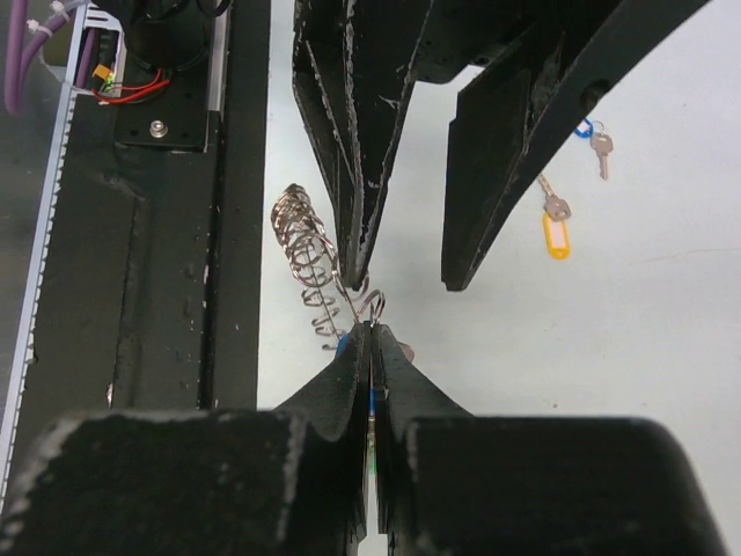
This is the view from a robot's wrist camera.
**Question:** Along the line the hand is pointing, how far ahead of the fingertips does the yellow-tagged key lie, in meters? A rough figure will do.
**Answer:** 0.22 m

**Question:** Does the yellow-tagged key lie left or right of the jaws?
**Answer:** right

